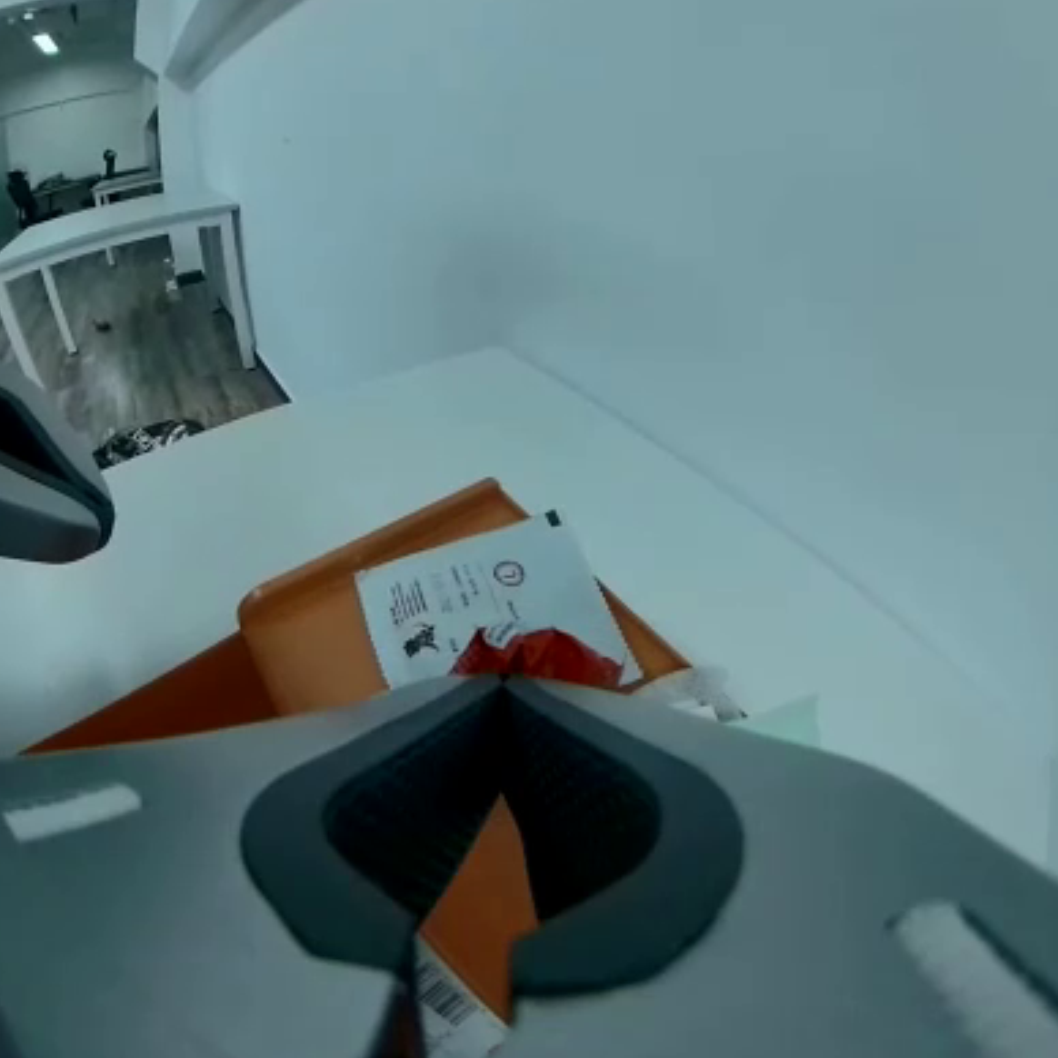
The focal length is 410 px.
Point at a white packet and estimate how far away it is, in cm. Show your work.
Location: (462, 598)
Edge pixels: (379, 662), (600, 592)
Span in pixels = sqrt((600 - 379)**2 + (662 - 592)**2) = 232 px
Real span ~ 9.4 cm
Depth = focal length * real span / span in pixels = 410 * 9.4 / 232 = 16.6 cm
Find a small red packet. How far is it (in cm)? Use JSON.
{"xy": [530, 661], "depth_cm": 11.3}
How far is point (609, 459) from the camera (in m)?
0.385
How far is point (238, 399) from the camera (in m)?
1.626
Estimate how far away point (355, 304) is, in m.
0.811
